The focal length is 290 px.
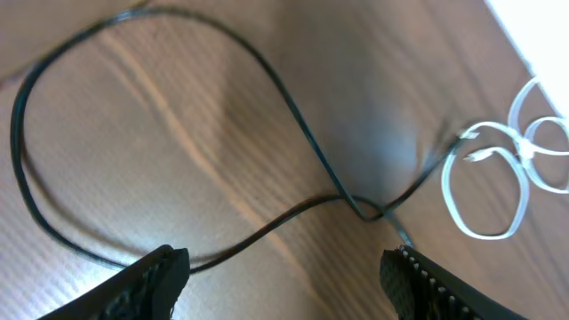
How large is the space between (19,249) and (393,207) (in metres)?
0.287

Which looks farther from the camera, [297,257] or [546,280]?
[546,280]

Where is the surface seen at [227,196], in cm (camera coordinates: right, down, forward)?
(-4.6, 2.9, 22.6)

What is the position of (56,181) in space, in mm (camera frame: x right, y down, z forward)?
(-156, 15, 194)

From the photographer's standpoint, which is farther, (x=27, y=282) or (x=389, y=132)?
(x=389, y=132)

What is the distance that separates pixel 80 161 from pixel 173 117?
6.9cm

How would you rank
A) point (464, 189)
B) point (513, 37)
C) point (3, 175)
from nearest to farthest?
point (3, 175) < point (464, 189) < point (513, 37)

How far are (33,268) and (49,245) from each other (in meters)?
0.016

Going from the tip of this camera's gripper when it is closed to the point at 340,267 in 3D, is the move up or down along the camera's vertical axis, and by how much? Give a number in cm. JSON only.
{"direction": "down", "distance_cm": 5.9}

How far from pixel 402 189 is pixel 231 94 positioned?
17.9cm

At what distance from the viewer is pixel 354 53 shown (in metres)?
0.267

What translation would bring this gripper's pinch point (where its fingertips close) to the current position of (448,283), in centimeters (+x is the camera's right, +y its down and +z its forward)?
(4.0, -0.4, -2.6)

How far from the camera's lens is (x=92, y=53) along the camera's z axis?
20.4 centimetres

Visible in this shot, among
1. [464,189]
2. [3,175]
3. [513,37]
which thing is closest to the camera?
[3,175]

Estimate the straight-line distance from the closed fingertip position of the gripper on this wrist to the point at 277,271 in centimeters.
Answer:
15.0

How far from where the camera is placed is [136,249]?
0.673ft

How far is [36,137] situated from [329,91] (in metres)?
0.221

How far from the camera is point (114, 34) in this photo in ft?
0.684

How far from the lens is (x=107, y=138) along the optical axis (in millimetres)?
204

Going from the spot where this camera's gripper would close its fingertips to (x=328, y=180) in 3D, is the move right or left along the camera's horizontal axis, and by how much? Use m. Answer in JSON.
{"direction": "right", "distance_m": 0.038}

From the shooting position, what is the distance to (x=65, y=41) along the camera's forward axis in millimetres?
198

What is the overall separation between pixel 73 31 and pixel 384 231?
0.958 feet

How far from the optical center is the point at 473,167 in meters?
0.300

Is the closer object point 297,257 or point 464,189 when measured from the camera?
point 297,257

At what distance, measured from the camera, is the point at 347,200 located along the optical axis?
10.07 inches

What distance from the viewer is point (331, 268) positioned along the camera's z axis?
0.248m

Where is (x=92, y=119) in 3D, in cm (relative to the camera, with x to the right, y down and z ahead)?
(-13.7, -2.9, 20.2)
